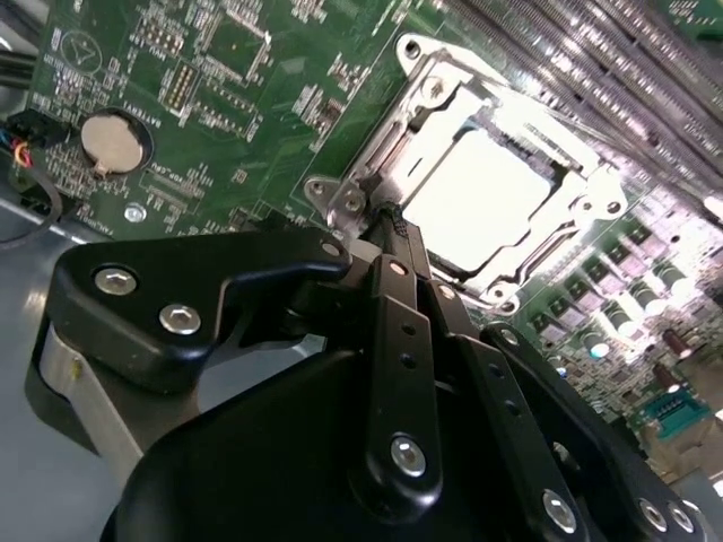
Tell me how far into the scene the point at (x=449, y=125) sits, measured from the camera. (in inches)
~6 in
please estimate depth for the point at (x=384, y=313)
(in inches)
~4 in
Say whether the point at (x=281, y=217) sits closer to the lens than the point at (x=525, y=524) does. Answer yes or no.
No
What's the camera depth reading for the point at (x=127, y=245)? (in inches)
~3 in
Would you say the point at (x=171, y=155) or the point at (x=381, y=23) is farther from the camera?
The point at (x=171, y=155)
